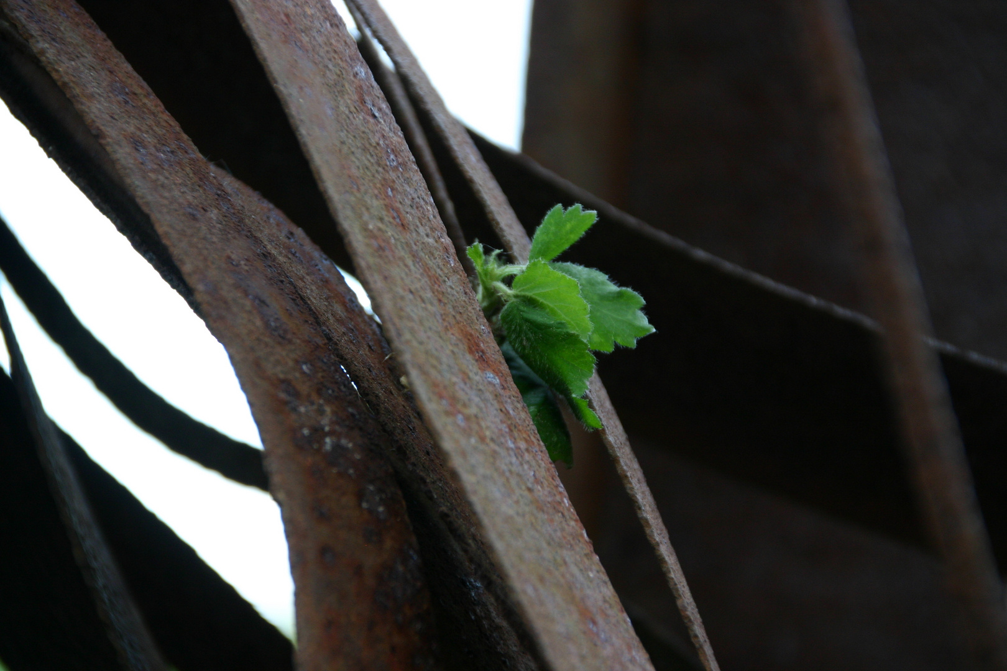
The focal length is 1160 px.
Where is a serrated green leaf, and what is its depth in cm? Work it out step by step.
Location: (540, 407)
Edge pixels: (505, 341), (571, 465)
Size in the image = sqrt((571 - 505)^2 + (465 - 341)^2) = 140 px
Physical size ≈ 3.9 cm
Depth = focal length * physical size / size in the image = 1160 * 3.9 / 140 = 32.3 cm
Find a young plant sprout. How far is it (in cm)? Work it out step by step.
Location: (556, 322)
Edge pixels: (546, 215), (570, 465)
Size in the image = sqrt((570 - 546)^2 + (465 - 215)^2) = 251 px
Physical size ≈ 6.9 cm
Depth = focal length * physical size / size in the image = 1160 * 6.9 / 251 = 31.9 cm
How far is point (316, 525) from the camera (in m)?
0.249
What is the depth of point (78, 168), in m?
0.318
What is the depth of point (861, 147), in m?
0.245
